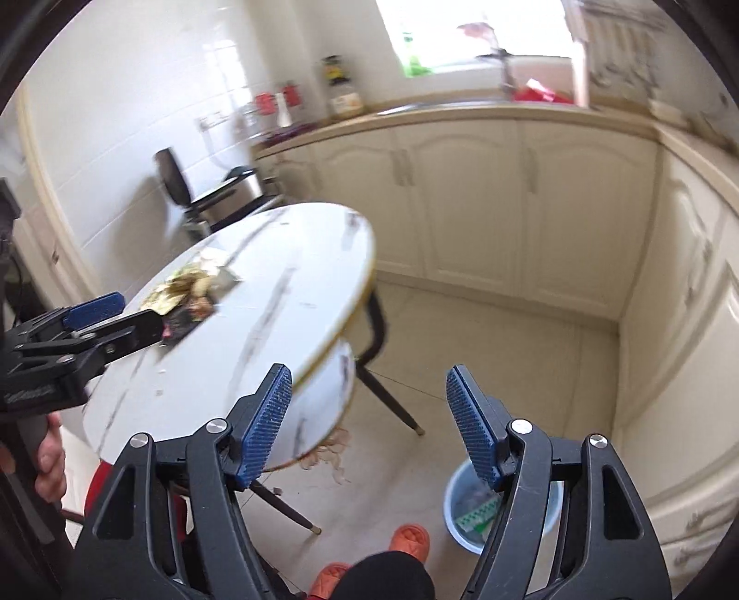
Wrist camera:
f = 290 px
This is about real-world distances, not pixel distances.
Measured point to point, the spot at 572,165 and the spot at 605,247 are 27.8 centimeters apart.
The spot at 465,213 and the spot at 372,203 sit about 37.7 centimeters from each other.
Judging by eye, the spot at 261,312 is 29.0 centimeters from the camera.
